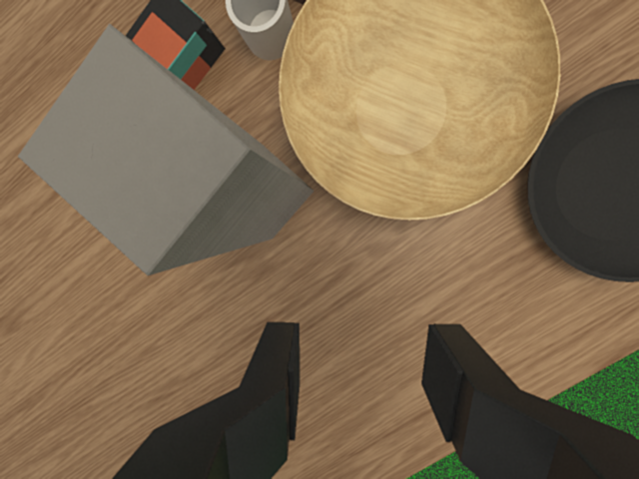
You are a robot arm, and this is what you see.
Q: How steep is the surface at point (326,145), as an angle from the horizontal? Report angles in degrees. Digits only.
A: 37
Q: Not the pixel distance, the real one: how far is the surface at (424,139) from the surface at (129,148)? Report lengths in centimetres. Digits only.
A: 25.1
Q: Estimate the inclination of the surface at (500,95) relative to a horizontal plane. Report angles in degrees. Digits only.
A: 38
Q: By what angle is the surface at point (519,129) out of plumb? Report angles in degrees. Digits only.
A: 34
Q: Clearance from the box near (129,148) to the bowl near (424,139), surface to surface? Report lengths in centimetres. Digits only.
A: 0.9
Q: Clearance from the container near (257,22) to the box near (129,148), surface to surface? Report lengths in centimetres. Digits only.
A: 8.0
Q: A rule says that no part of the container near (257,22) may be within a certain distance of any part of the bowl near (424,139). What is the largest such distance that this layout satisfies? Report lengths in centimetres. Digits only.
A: 2.0
